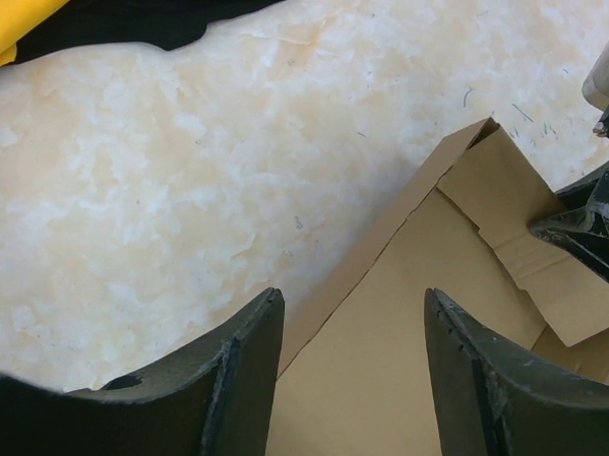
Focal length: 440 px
In the pointing direction, the distance still to close between the jaws and the box at pixel (353,437) is 0.018 m.
The left/right gap between the gripper fingers and the black cloth at pixel (164,24) measures 0.145 m to the left.
